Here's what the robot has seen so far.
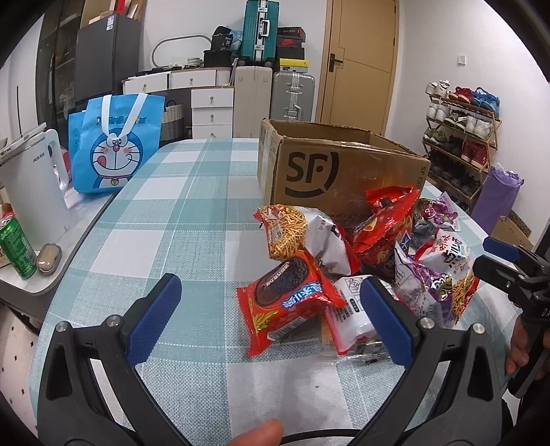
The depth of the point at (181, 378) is 0.107 meters.
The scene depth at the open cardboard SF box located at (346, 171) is 0.205 meters.
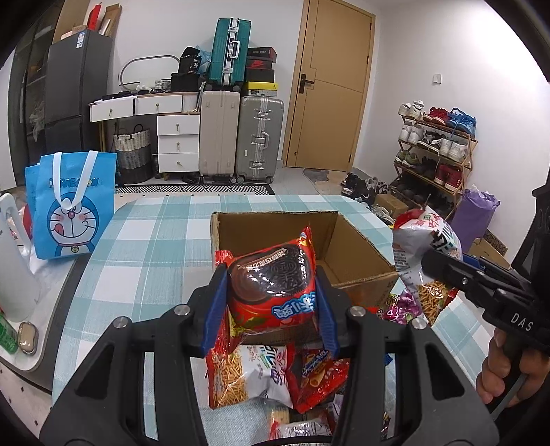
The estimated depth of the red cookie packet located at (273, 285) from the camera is 0.102 meters.
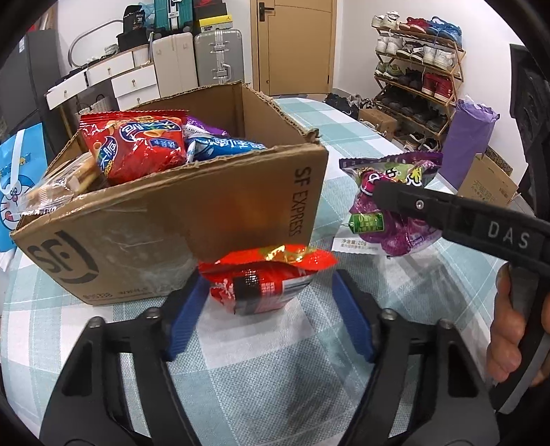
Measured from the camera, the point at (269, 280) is 0.099 meters away.
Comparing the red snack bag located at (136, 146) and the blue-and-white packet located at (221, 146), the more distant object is the blue-and-white packet.
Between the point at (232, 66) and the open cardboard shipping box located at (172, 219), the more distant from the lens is the point at (232, 66).
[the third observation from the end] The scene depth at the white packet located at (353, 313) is 0.121 meters.
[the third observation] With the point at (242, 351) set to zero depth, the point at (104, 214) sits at -0.048 meters.
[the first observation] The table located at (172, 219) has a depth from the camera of 0.245 meters.
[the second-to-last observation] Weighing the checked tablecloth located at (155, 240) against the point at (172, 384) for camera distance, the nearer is the point at (172, 384).
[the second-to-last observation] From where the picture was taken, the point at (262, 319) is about 0.096 meters away.
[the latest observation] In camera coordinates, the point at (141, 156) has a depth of 0.085 meters.
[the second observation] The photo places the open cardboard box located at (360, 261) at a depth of 0.278 meters.
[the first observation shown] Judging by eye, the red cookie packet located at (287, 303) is 0.123 meters from the camera.
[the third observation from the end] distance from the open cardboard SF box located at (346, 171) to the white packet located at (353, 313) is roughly 0.141 meters
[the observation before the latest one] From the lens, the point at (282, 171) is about 2.219 meters away.
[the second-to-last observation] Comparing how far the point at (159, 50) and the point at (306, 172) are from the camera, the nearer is the point at (159, 50).
